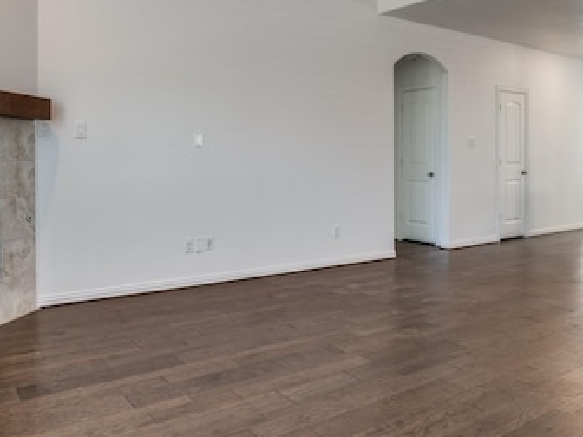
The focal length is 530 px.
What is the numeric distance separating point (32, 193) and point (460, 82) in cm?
519

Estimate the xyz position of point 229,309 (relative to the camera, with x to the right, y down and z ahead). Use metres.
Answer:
(-0.46, 0.69, 4.24)

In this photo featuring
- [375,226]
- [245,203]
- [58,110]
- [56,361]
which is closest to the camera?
[56,361]

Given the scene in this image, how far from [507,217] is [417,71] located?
98.3 inches

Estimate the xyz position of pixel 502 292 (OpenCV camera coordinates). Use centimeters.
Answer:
(186, 64, 466)

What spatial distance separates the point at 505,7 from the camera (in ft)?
17.9

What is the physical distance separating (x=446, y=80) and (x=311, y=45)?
218 centimetres

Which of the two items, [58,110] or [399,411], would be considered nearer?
[399,411]

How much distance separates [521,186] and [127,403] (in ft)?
22.0

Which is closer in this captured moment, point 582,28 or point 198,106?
point 198,106

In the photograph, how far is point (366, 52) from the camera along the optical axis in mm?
5864

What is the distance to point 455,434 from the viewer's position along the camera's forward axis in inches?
91.5

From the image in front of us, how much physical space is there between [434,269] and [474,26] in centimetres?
312

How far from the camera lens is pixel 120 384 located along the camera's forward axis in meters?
2.93

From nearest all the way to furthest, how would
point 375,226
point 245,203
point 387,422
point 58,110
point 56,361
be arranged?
1. point 387,422
2. point 56,361
3. point 58,110
4. point 245,203
5. point 375,226

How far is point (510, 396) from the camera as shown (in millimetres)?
2656

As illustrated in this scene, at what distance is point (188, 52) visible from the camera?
4.73 metres

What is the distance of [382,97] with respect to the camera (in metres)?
6.03

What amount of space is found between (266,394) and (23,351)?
5.35 feet

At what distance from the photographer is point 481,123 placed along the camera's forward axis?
279 inches

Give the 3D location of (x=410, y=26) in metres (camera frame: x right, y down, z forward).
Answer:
(1.44, -2.32, 6.17)

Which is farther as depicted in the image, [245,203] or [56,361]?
[245,203]

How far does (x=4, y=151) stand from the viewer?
154 inches
